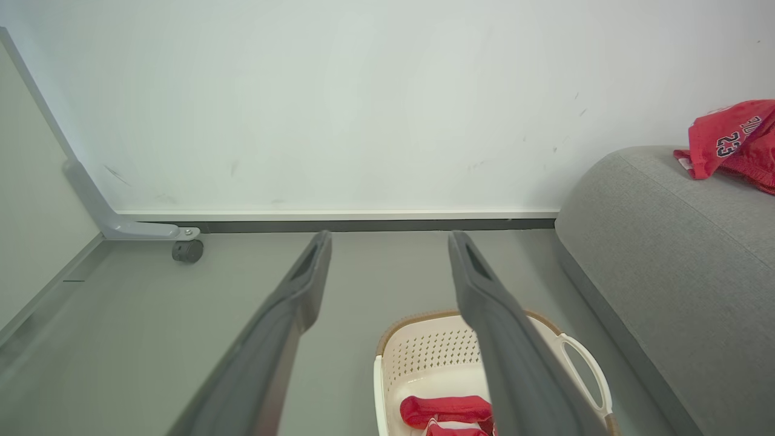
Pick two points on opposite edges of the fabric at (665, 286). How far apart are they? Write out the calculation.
Physical size ≈ 48.4 cm
Opposite edges: (665, 147), (665, 413)
Apparent size = 413 - 147 = 266 px
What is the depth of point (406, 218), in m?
0.787
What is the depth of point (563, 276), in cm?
74.2
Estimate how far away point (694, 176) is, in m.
0.468
